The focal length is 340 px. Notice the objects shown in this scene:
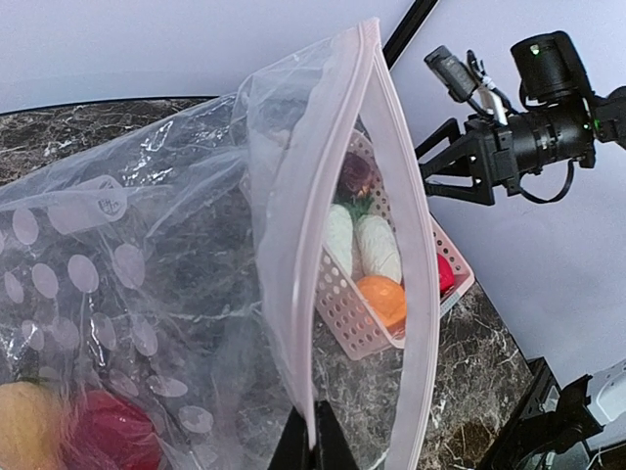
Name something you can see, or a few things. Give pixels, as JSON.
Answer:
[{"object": "zipper", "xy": [309, 253]}]

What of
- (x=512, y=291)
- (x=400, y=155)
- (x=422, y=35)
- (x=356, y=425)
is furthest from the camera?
(x=422, y=35)

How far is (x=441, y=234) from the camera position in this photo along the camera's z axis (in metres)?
0.453

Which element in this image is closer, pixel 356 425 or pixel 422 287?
pixel 422 287

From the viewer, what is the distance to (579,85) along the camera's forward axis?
0.222m

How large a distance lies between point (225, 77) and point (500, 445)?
2.462 feet

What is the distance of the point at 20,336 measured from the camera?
0.674 ft

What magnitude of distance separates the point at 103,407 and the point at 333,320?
24.8 centimetres

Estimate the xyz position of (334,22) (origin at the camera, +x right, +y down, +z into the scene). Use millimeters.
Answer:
(56, -410, 553)

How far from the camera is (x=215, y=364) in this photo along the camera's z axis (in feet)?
0.927

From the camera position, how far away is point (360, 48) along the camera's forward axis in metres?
0.099

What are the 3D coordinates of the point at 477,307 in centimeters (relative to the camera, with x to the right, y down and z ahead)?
(30.5, 12.6, 52.8)

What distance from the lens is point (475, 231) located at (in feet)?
2.073

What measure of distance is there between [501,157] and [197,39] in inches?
18.48

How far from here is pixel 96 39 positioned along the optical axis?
0.360m

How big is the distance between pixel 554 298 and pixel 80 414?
2.396ft

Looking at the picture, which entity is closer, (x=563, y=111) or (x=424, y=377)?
(x=424, y=377)

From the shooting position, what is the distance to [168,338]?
0.281 metres
